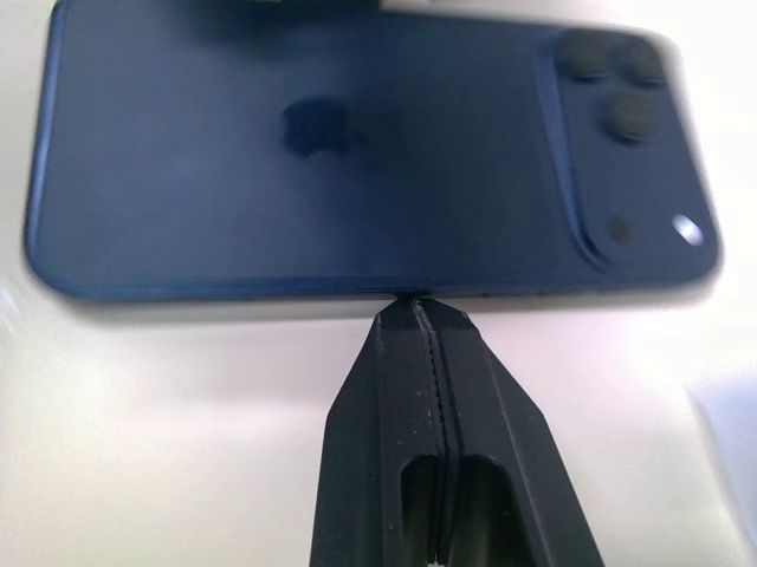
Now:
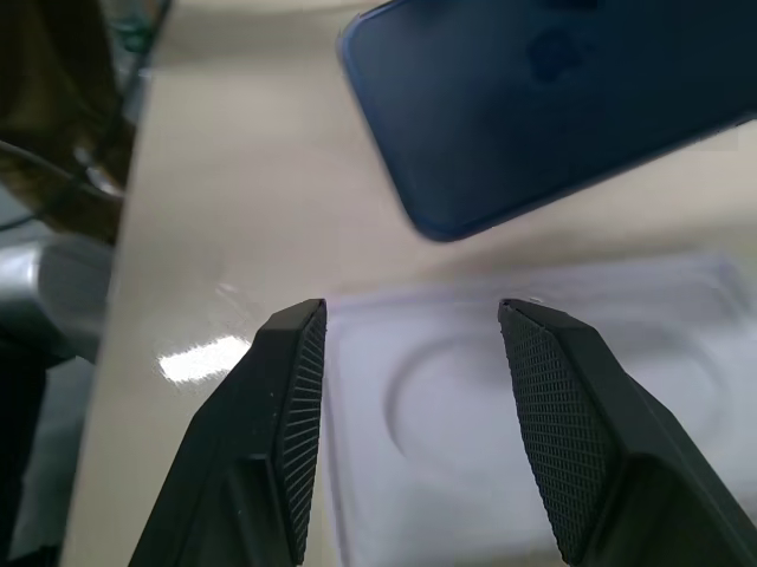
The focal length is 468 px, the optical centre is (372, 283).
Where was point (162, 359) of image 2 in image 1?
out of view
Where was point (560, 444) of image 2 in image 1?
on the gripper
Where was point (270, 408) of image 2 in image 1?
on the gripper
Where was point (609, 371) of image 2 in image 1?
on the gripper
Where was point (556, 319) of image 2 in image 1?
on the gripper
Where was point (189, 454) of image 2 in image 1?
on the gripper
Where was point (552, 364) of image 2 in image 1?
on the gripper
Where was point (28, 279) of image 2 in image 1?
out of view
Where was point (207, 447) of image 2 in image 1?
on the gripper
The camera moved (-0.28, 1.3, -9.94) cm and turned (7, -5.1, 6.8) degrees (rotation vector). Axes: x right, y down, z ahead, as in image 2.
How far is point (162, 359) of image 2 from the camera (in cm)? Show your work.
Match in image 1: out of view, so can't triangulate
Estimated depth ≈ 19.6 cm
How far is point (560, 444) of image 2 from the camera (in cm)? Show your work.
Match in image 1: it moves with the camera, so can't triangulate
Estimated depth ≈ 7.2 cm
